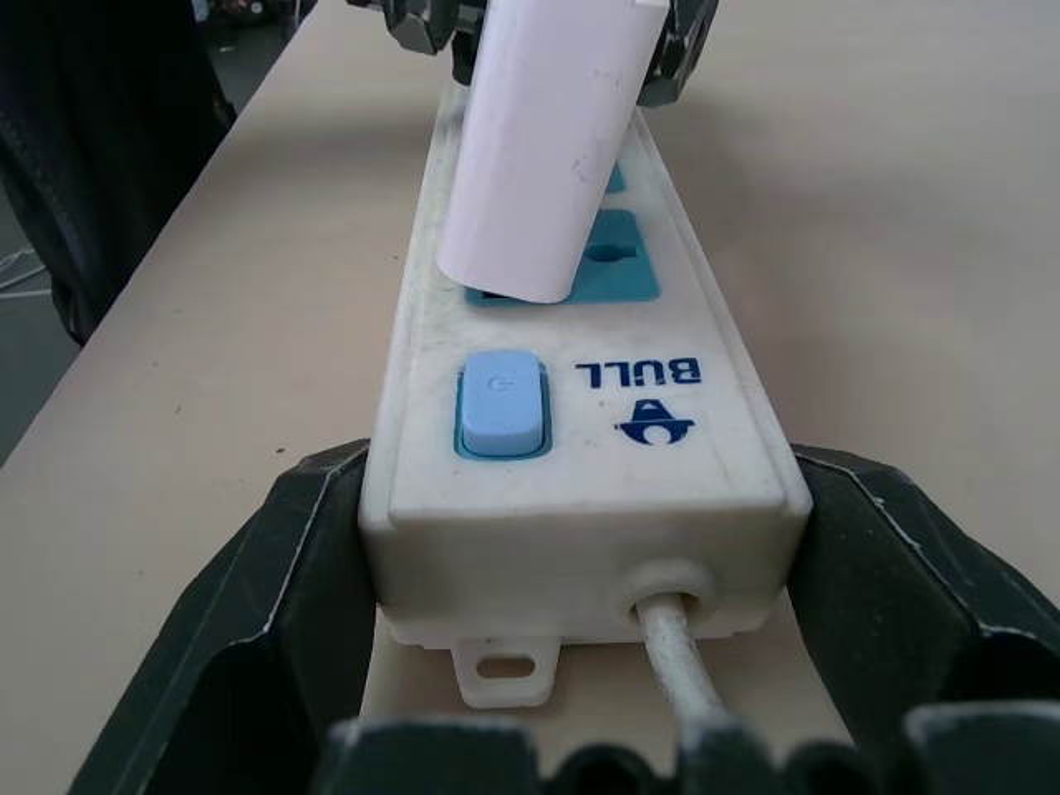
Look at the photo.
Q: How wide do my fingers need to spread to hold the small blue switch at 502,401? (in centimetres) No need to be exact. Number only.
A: 1
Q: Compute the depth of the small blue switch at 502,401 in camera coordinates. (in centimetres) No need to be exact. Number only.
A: 9
